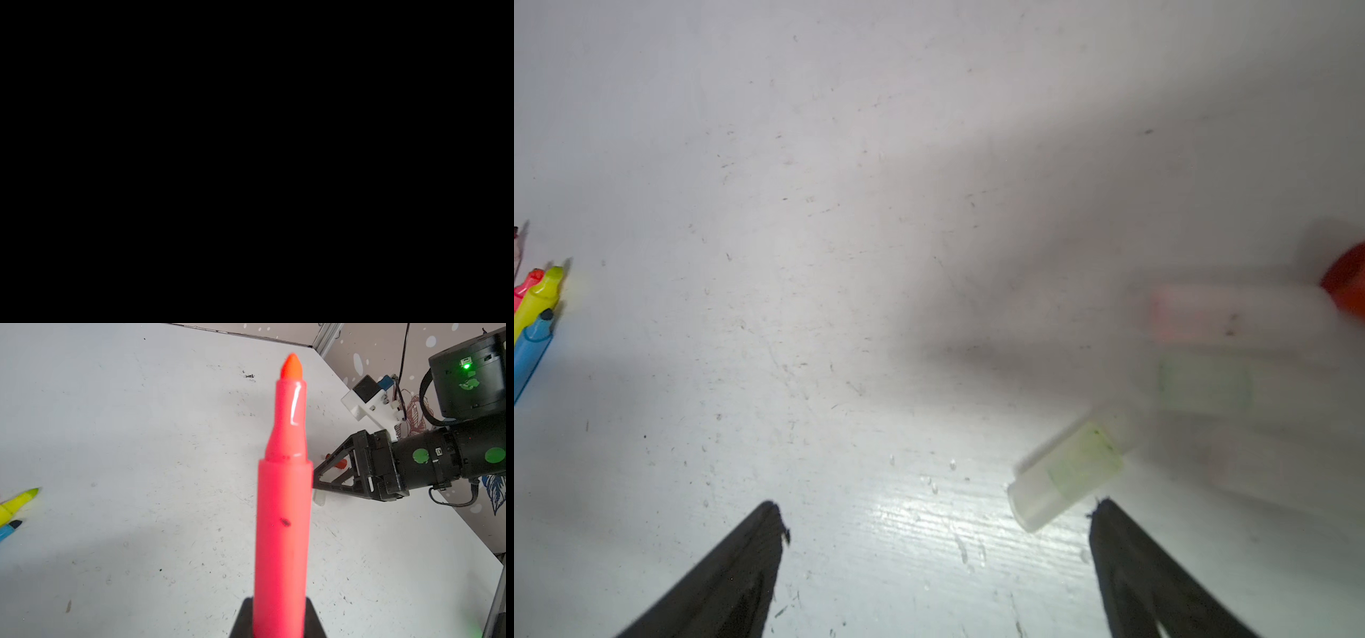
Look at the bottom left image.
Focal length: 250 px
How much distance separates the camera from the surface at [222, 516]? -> 0.303 m
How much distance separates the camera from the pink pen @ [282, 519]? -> 0.061 m
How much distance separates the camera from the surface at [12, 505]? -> 0.226 m
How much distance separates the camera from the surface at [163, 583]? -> 0.243 m
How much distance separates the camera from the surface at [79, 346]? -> 0.368 m
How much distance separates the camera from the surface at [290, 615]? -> 0.064 m
